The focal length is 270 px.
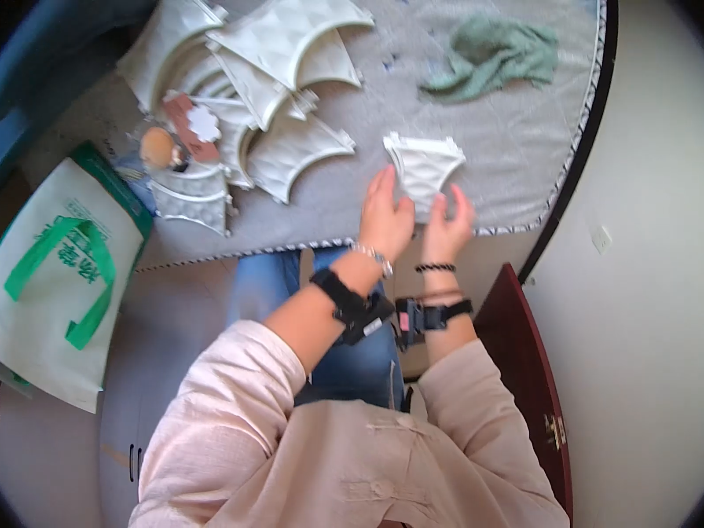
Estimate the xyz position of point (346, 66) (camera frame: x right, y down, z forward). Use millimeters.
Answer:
(-6, -224, 245)

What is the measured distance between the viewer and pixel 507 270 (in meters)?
1.191

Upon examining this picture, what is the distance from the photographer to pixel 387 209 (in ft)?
0.973

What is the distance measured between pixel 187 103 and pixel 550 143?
509 millimetres

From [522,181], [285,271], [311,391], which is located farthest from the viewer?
[285,271]

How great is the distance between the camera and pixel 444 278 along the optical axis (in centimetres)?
35.0

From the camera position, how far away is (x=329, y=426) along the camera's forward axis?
216 millimetres

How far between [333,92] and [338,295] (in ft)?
0.789

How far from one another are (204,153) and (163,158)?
2.34 inches

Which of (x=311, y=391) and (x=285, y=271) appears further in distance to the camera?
(x=285, y=271)

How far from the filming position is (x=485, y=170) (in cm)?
37.8

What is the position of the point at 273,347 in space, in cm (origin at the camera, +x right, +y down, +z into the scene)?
(-7.2, 7.6, 23.1)

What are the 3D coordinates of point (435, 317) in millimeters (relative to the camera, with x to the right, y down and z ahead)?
(112, 72, 348)

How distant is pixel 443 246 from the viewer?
356 millimetres

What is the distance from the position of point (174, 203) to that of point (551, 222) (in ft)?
4.374

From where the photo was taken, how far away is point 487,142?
338mm

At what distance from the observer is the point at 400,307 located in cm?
38.6

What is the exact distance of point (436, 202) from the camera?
36.5 centimetres

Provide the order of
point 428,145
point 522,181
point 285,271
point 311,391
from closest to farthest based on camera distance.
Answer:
point 428,145
point 522,181
point 311,391
point 285,271

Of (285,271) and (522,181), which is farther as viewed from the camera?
(285,271)

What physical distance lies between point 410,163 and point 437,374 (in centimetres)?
28.0

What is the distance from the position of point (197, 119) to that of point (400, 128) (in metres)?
0.256

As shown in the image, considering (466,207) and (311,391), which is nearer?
(466,207)
